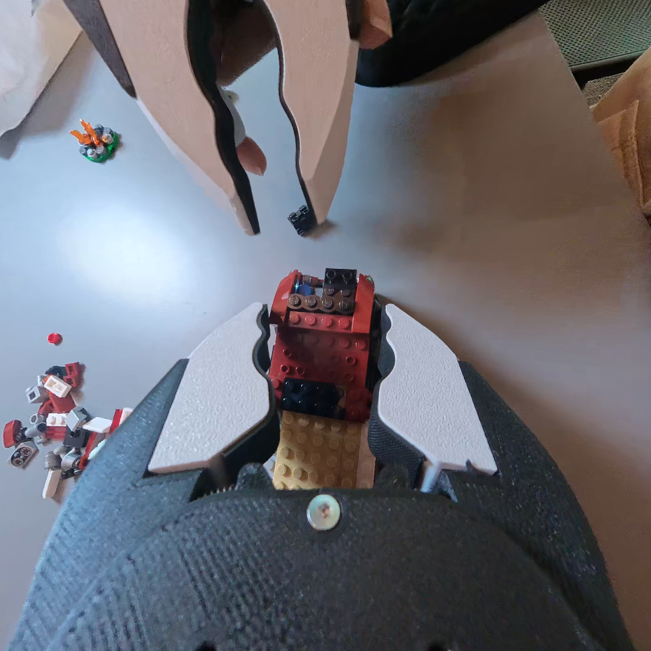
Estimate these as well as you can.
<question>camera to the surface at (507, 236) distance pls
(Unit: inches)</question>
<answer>around 6.1 in</answer>
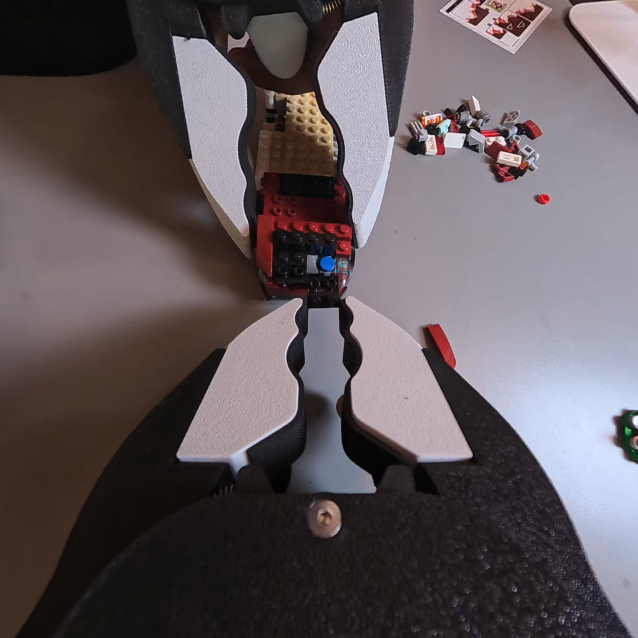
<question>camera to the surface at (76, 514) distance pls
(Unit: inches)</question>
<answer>around 5.2 in</answer>
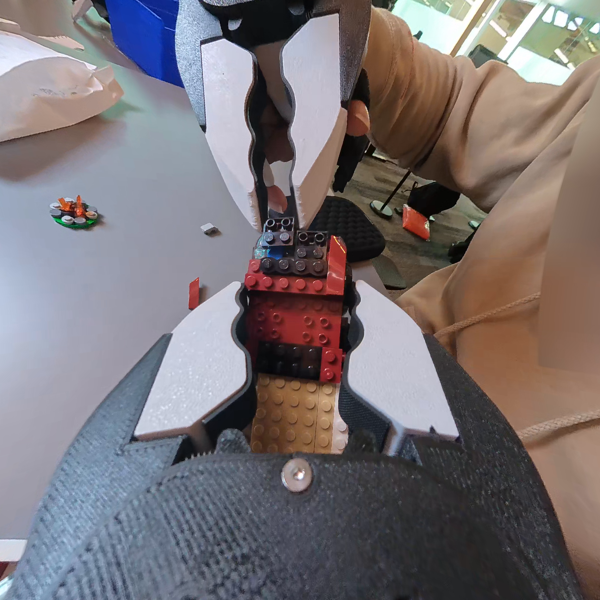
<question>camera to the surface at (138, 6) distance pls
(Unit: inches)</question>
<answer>around 18.1 in</answer>
